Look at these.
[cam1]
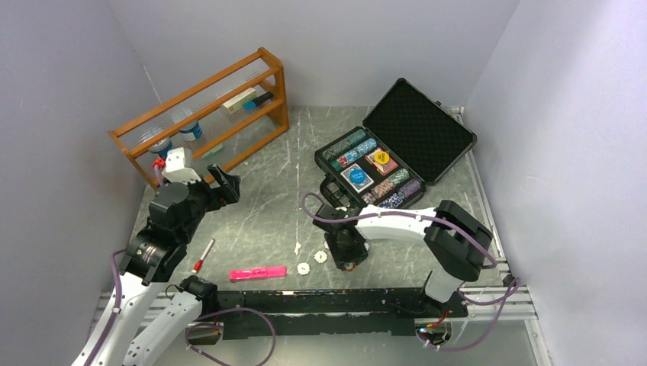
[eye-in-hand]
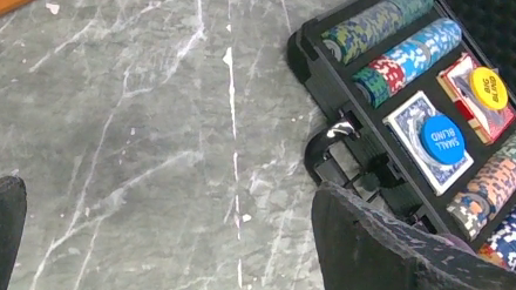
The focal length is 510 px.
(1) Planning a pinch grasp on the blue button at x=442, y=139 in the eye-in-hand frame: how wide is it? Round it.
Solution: 2 inches
